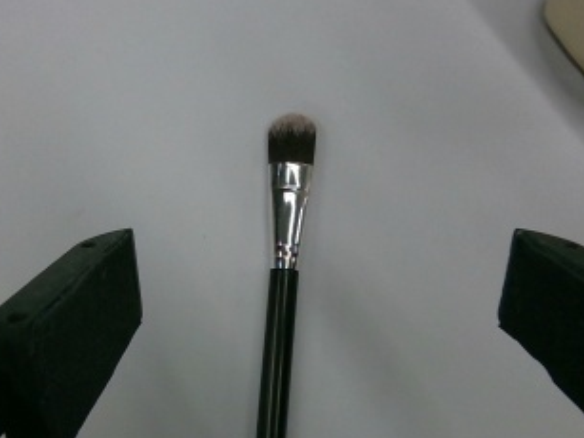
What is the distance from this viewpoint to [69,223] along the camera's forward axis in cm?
17.0

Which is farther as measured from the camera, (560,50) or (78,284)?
(560,50)

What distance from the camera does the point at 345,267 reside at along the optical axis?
0.179 m

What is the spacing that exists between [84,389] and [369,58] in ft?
0.592

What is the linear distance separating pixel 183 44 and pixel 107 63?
35mm

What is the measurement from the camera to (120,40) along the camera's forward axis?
0.608ft

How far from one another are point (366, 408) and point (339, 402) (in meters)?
0.011

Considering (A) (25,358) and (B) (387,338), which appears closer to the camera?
(A) (25,358)

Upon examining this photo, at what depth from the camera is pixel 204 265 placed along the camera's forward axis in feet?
0.567

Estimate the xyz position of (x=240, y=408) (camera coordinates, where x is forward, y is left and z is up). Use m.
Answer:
(0.164, 0.021, -0.076)

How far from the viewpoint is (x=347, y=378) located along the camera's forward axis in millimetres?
171

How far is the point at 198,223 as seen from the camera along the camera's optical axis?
17.5cm

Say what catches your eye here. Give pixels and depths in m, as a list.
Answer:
- white worktop (71,107): 0.178 m

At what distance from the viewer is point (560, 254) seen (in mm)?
81

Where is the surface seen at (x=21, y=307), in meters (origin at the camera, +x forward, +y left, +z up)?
(0.063, 0.042, -0.014)

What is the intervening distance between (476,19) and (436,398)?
0.180 m

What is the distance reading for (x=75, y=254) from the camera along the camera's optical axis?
0.081m

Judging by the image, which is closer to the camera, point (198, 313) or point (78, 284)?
point (78, 284)
